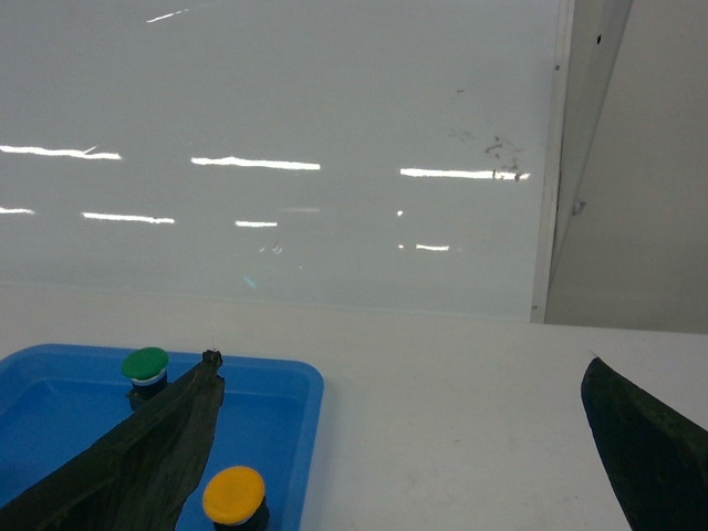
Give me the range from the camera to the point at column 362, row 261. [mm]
607
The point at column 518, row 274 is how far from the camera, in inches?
24
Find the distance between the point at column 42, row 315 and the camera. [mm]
571
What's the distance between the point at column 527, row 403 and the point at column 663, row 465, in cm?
42
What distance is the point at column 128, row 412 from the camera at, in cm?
43
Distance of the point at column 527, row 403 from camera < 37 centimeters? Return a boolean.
false
